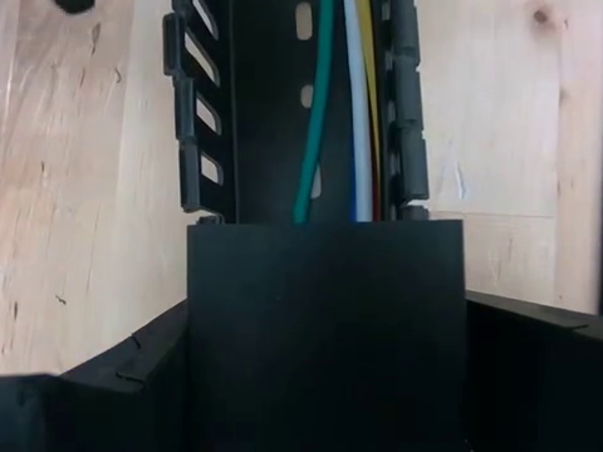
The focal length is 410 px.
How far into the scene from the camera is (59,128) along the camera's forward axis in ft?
0.349

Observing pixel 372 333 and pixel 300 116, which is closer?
pixel 372 333

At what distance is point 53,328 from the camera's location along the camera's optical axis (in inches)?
4.14

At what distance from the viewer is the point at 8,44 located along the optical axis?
0.354 feet

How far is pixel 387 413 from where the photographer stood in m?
0.069

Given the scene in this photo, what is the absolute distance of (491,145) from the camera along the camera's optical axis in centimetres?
9.9

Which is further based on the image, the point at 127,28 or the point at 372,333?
the point at 127,28

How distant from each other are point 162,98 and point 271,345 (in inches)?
2.81

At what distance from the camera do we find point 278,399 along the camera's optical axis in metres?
0.070

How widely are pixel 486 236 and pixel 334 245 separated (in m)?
0.048

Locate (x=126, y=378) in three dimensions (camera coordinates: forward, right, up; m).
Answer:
(0.054, -0.024, -0.021)

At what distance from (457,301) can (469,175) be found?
0.041m

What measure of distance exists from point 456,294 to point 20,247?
10.9cm

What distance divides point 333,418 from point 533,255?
0.062 metres

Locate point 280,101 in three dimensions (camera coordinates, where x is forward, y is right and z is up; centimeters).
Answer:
(11.0, -0.6, 3.4)

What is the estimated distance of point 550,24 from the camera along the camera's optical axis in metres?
0.098

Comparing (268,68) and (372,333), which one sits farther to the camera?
(268,68)

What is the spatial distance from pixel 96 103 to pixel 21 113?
22 mm

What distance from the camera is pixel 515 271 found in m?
0.098

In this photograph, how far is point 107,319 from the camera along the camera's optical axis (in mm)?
104

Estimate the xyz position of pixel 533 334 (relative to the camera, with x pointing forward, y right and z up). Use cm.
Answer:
(6.6, 3.6, -1.7)
